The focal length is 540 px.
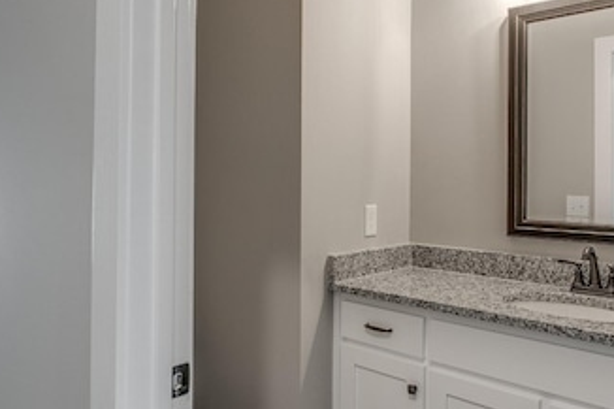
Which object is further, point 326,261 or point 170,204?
point 326,261

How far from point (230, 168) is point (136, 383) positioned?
1.38 metres

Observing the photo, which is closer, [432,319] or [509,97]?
[432,319]

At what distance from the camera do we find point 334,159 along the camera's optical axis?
208cm

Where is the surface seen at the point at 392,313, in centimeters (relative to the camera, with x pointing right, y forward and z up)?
(30, 194, -38)

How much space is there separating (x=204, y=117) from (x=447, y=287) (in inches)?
47.8

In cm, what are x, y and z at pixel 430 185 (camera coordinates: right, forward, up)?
(54, 241, 9)

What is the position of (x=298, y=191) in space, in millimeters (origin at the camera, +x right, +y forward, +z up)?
(-34, 1966, 51)

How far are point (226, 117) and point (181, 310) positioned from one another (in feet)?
4.51

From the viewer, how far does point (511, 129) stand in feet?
7.09

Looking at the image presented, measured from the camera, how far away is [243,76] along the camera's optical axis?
2.16m

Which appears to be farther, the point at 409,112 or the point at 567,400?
the point at 409,112

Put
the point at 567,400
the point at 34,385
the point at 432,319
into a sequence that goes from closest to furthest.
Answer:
the point at 34,385, the point at 567,400, the point at 432,319

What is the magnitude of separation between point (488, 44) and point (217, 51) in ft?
3.69

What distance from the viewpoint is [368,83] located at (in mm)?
2234

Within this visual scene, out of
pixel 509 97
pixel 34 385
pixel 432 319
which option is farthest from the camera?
pixel 509 97

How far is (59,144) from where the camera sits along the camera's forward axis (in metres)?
1.06

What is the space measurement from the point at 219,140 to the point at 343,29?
684 millimetres

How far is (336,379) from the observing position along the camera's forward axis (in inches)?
83.4

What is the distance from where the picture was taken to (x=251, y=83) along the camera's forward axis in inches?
83.9

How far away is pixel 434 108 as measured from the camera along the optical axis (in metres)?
2.39

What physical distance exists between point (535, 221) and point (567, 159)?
10.3 inches

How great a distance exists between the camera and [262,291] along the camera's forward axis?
2.11 m
